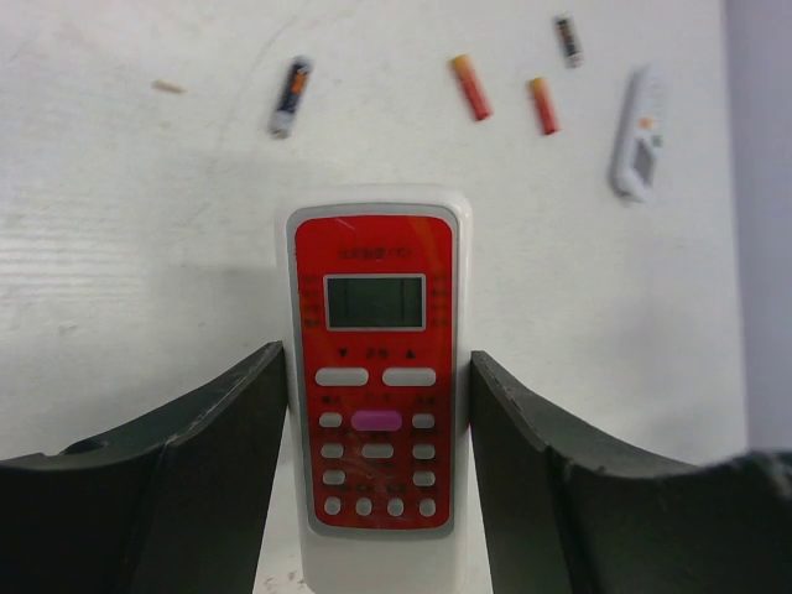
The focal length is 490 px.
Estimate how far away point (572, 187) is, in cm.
40.1
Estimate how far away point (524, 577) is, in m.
0.089
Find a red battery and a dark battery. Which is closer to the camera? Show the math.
Red battery: at (463, 68), depth ≈ 31.6 cm
Dark battery: at (292, 92), depth ≈ 23.7 cm
Depths: 23.7 < 31.6
Closer: dark battery
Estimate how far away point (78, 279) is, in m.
0.185
